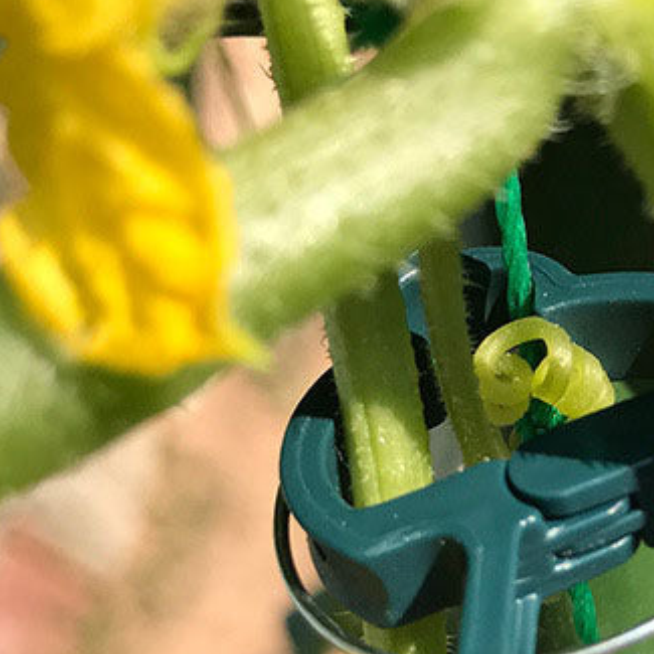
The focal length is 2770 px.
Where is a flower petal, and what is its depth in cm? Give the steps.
Location: (115, 214)
Edges: (55, 57), (176, 367)
Apparent size = sqrt((176 - 55)^2 + (367 - 57)^2) = 333 px
True size: about 2.3 cm
Depth = focal length * true size / apparent size = 2770 * 2.3 / 333 = 19.1 cm
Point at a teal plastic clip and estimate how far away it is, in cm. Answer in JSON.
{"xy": [588, 538], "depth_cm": 24.4}
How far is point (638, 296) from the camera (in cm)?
28.4
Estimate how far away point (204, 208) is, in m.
0.19
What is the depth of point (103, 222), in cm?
19.1
